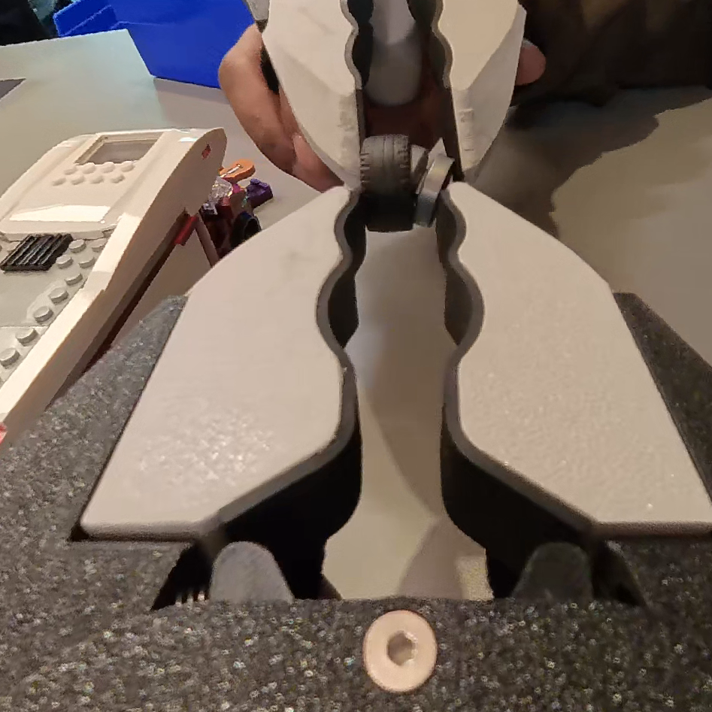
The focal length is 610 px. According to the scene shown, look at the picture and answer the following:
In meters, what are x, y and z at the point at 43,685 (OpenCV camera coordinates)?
(-0.024, 0.024, 0.056)

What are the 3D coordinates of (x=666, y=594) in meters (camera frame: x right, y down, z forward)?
(0.030, 0.021, 0.061)

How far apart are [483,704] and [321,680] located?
0.013 m

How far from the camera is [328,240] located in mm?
105

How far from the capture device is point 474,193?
115mm

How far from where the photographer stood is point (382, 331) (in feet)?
0.858

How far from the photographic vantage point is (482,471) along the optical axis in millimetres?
72

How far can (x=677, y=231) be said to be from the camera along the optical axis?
0.878 ft

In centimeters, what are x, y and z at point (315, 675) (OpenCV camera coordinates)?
(-0.3, 2.4, 5.5)

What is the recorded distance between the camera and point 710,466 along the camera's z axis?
2.73 inches

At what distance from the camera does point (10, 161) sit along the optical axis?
1.457 feet

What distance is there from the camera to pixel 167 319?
0.092 m

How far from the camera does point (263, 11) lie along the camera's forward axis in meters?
0.155
